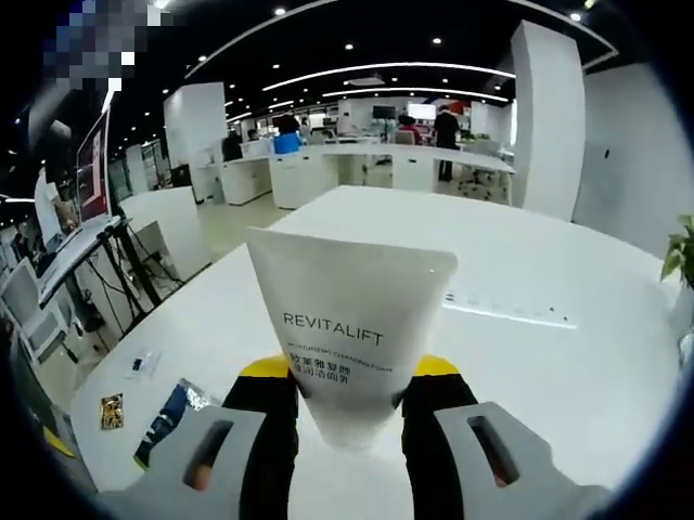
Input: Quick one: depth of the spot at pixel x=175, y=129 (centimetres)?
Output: Approx. 301.0 cm
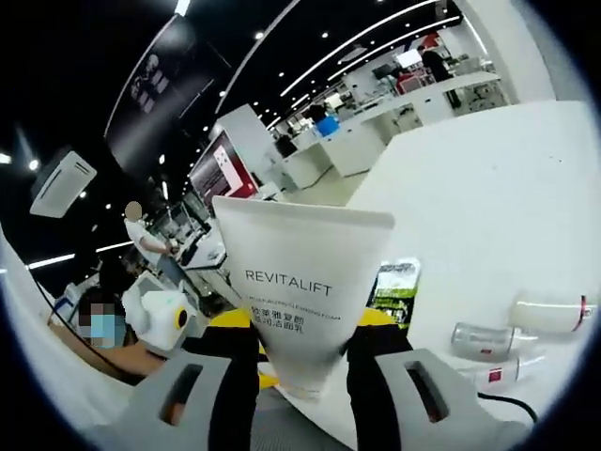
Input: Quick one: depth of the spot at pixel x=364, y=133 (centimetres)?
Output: Approx. 243.6 cm
